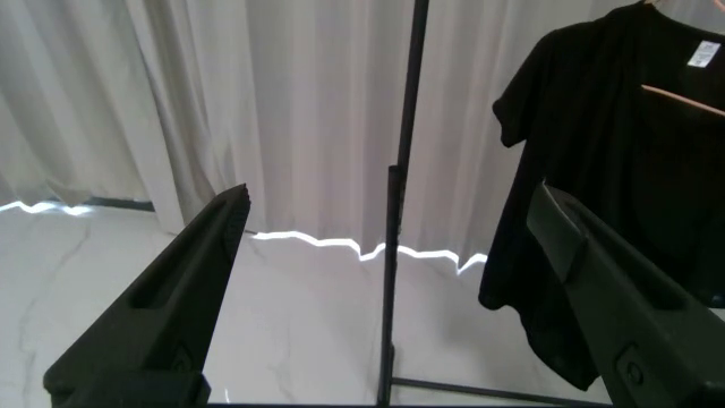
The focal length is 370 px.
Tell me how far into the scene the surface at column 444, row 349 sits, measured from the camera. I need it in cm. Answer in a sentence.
In camera coordinates, the surface at column 444, row 349 has a depth of 122 cm.

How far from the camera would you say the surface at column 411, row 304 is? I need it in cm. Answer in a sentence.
The surface at column 411, row 304 is at a depth of 139 cm.

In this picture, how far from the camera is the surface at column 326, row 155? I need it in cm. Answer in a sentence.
The distance from the camera to the surface at column 326, row 155 is 149 cm.

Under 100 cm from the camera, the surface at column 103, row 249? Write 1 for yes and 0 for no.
0

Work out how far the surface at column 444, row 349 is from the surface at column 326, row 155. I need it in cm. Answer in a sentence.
From the surface at column 444, row 349 to the surface at column 326, row 155 it is 84 cm.

